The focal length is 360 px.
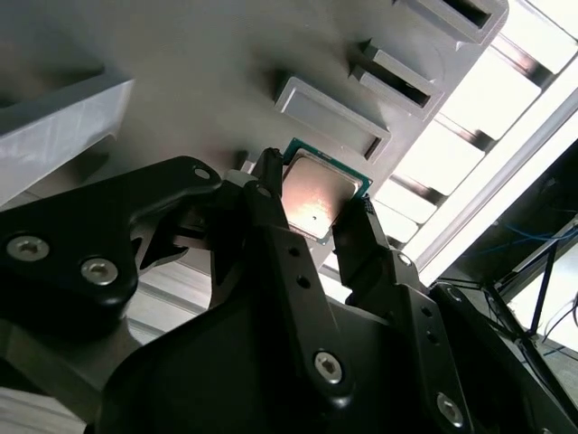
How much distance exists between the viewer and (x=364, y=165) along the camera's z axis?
195 millimetres

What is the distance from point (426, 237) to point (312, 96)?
0.120 meters

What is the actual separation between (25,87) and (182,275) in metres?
0.141

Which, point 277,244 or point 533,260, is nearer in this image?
point 277,244

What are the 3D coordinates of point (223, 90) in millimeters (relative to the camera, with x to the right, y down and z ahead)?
(-32, -62, 179)

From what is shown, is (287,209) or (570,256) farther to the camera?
(570,256)

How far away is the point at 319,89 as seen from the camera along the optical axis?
0.579 ft

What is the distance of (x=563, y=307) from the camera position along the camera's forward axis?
1206mm

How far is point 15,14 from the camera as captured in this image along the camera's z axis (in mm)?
164

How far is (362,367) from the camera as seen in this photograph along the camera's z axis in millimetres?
74

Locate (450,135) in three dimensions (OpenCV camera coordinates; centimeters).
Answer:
(8.8, -4.3, 19.4)

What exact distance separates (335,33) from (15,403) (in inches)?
16.47

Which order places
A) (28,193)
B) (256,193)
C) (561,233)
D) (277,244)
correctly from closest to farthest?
(277,244), (256,193), (28,193), (561,233)

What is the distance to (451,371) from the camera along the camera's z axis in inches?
3.03

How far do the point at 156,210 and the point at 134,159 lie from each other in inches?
4.93

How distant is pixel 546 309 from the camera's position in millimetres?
1210

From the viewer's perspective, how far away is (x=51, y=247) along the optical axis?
6.5 cm

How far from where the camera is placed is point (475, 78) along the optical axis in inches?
7.01

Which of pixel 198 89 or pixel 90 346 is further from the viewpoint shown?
pixel 198 89

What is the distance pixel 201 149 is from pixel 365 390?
156 mm

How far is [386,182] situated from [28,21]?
19.7 cm

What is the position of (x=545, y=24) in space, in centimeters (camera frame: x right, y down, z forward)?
(12.0, -8.9, 16.6)

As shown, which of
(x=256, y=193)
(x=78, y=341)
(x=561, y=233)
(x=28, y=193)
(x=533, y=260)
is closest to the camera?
(x=78, y=341)
